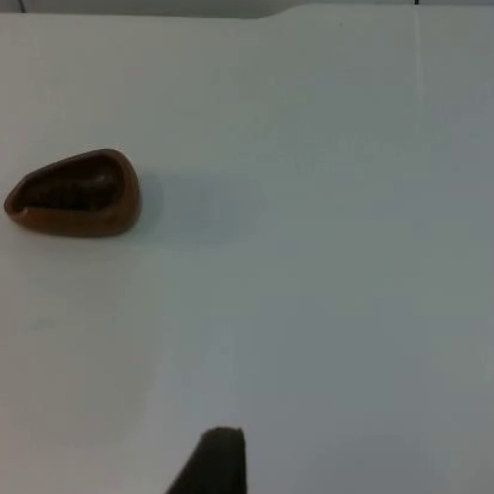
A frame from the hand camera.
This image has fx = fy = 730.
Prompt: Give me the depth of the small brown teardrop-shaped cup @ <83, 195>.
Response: 535 mm

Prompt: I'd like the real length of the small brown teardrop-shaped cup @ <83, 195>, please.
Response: 90 mm

